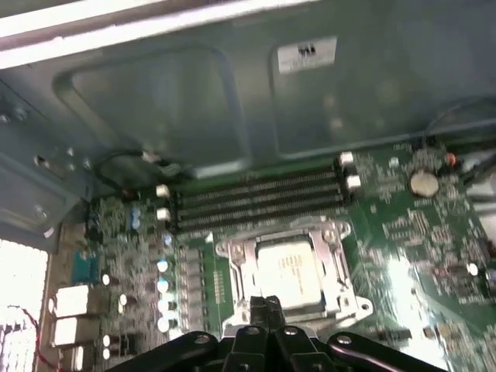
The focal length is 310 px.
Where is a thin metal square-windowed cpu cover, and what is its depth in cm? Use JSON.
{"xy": [293, 261], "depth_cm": 21.8}
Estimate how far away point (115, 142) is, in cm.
20.7
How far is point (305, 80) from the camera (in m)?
0.176
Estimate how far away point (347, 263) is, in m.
0.219
